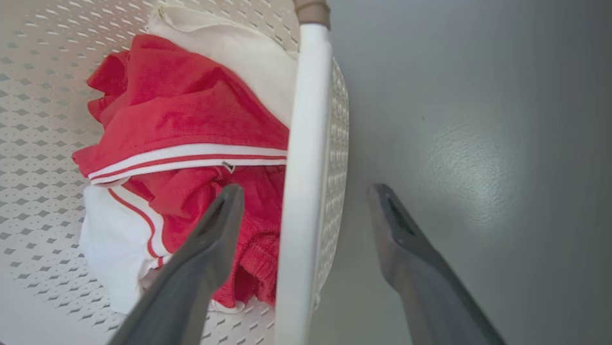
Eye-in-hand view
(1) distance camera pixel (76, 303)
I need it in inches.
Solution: 8.1 in
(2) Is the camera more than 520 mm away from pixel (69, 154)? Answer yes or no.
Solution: no
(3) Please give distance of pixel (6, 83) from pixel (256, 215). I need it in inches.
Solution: 8.1 in
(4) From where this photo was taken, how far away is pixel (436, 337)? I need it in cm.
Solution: 6.5 cm
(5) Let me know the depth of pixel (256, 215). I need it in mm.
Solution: 192 mm
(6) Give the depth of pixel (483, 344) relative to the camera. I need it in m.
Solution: 0.060 m
